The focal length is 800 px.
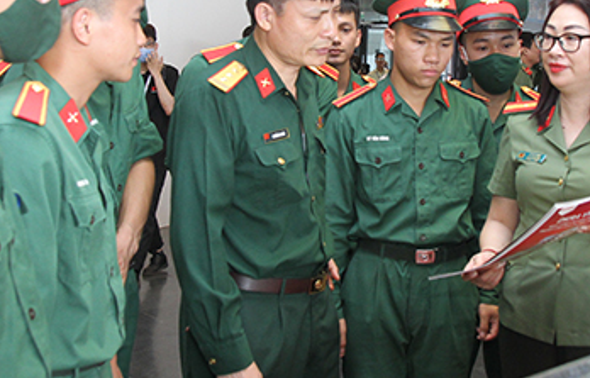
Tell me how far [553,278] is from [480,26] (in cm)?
140

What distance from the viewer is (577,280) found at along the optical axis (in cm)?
211

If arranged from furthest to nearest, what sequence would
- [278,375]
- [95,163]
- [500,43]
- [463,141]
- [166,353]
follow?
[166,353] → [500,43] → [463,141] → [278,375] → [95,163]

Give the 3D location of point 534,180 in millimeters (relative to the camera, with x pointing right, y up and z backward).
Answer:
(661, 25, -2190)

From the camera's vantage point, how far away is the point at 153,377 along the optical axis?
4.03m

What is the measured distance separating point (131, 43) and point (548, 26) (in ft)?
3.73

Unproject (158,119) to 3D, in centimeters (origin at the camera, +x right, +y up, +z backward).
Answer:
(-94, 48, -546)

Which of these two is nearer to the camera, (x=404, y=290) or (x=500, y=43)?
(x=404, y=290)

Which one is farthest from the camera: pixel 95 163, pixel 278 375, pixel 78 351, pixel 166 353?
pixel 166 353

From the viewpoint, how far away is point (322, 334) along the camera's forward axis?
7.42ft

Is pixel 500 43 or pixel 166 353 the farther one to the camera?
pixel 166 353

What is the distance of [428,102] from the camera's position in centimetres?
259

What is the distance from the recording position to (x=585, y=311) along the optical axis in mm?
2100

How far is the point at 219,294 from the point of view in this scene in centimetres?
201

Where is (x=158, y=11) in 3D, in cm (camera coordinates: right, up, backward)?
(-108, 141, -625)

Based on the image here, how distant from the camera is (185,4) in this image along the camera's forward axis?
6.49m

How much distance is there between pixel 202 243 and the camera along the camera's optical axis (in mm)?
2054

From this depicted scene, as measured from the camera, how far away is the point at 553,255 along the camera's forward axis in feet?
7.12

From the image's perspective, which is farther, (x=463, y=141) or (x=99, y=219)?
(x=463, y=141)

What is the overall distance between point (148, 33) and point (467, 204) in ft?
11.3

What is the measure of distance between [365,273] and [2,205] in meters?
1.50

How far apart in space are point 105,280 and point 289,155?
0.75 metres

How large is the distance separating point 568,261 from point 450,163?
20.9 inches
